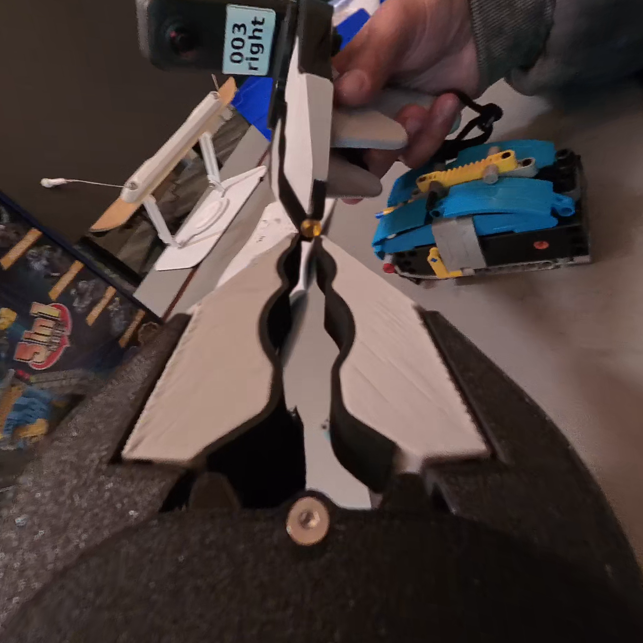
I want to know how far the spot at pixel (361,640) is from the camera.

4.7 cm

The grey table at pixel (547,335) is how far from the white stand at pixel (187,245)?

54.9 cm

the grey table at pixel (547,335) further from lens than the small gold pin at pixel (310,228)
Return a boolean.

true

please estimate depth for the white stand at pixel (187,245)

61.1 cm

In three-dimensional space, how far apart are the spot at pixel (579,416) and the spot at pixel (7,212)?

45.1 cm

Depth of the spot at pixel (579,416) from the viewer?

17.4 cm

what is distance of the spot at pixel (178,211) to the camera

296.9 cm

